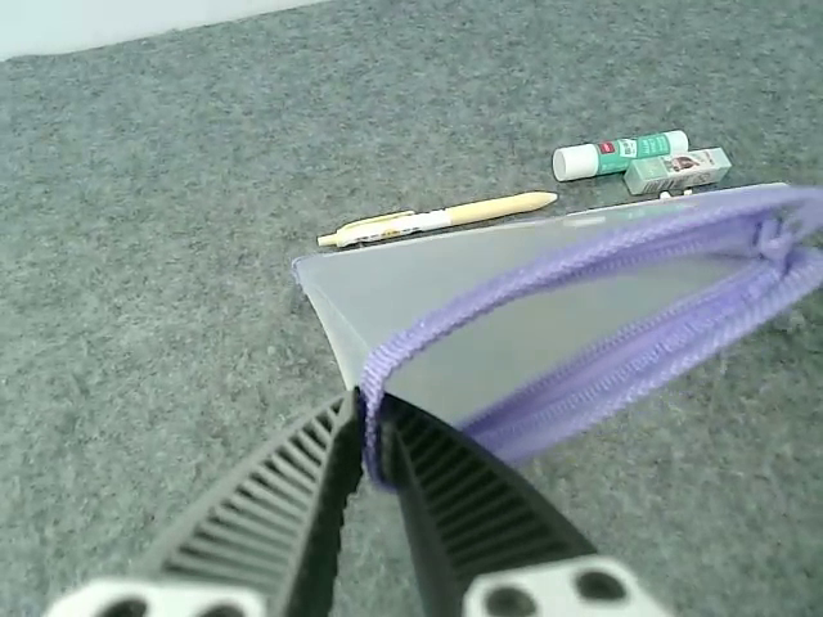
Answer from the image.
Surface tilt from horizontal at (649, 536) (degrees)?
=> 0 degrees
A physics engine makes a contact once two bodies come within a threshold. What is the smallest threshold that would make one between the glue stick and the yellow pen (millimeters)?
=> 12 mm
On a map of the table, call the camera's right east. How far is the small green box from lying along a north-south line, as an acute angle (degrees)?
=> 79 degrees
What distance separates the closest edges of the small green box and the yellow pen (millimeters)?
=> 44 mm
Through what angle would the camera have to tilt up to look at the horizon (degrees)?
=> 59 degrees
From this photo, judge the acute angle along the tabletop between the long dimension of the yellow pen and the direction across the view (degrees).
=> 14 degrees
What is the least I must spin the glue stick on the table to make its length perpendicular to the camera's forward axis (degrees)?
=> 10 degrees
